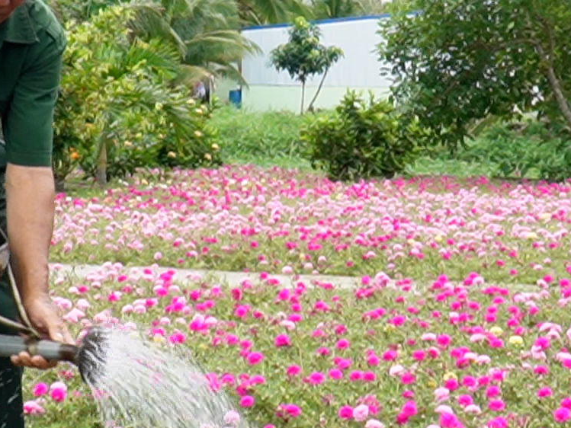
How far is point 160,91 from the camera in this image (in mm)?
14473

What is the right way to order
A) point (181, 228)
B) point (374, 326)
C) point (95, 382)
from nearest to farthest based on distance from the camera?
point (95, 382) → point (374, 326) → point (181, 228)

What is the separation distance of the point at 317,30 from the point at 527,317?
2951cm

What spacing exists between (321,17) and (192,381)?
132 feet

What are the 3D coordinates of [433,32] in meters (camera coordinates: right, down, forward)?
(1.80, -2.21, 14.58)

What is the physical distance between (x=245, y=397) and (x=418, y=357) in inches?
34.1

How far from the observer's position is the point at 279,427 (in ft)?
12.7

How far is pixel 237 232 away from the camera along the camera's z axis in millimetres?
8592

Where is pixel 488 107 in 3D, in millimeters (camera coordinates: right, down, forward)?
(2595, -1364, 15402)

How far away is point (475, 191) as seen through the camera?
41.0ft

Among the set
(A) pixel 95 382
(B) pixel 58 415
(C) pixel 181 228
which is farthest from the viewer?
(C) pixel 181 228

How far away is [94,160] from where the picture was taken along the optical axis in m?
13.3

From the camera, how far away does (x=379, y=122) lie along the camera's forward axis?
1511 centimetres

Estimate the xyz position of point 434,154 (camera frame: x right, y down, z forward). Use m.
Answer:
(2.06, -0.82, 16.64)

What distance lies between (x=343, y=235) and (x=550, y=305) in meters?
2.71

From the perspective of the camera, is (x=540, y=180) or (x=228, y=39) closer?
(x=540, y=180)

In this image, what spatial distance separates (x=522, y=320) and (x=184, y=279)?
2119 millimetres

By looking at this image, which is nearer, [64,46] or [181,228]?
[64,46]

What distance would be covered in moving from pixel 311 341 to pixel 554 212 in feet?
18.2

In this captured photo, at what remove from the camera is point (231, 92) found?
137 feet

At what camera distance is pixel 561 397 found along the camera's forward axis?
4061 mm

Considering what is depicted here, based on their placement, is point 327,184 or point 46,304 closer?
point 46,304

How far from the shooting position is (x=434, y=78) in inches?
600
